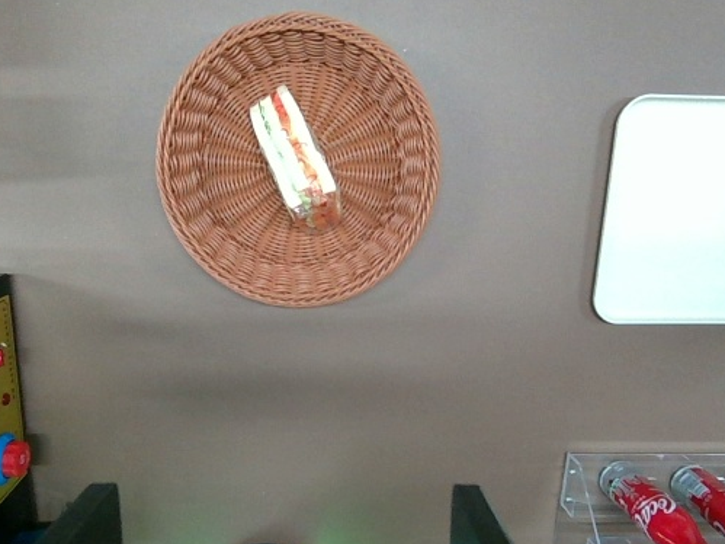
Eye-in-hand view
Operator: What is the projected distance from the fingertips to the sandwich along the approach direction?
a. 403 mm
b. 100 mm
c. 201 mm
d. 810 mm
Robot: a. 403 mm
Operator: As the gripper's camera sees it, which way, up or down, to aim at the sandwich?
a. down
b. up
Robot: b. up
